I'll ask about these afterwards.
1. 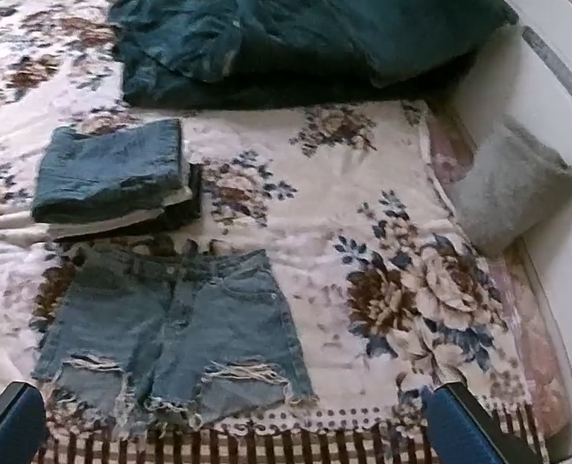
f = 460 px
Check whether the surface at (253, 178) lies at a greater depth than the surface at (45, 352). yep
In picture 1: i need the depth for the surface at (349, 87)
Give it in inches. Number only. 46.0
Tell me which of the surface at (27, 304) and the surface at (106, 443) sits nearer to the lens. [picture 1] surface at (106, 443)
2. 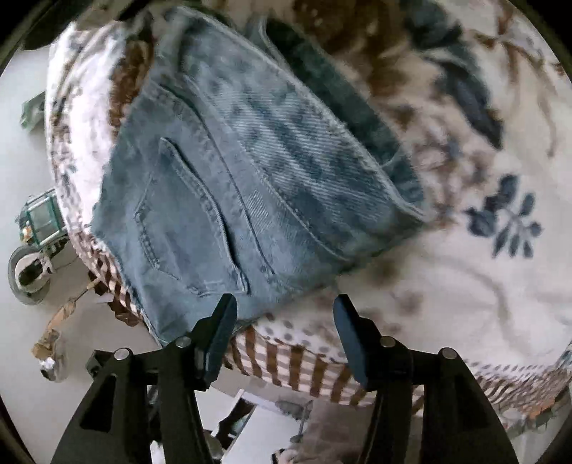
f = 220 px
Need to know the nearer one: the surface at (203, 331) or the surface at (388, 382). surface at (388, 382)
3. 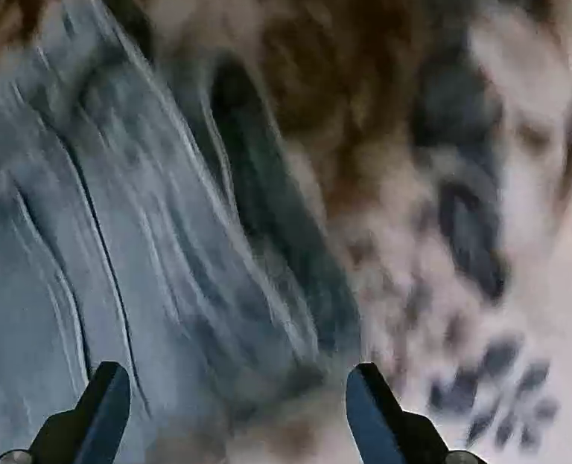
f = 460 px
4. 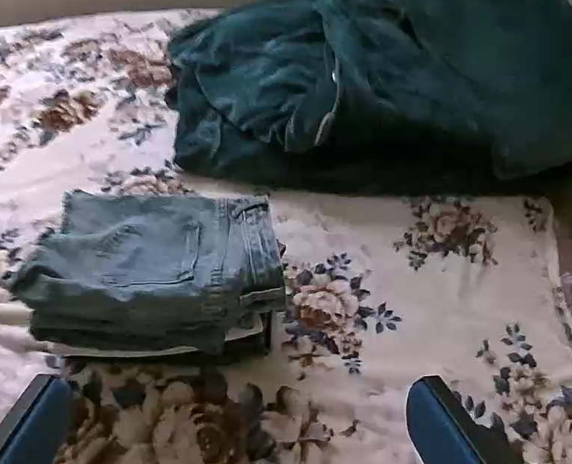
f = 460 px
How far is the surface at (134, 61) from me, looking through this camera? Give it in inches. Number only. 46.1
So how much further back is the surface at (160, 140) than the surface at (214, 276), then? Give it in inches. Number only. 16.9
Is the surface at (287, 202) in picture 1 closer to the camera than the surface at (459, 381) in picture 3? nope
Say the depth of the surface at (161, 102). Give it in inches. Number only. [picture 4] 40.7
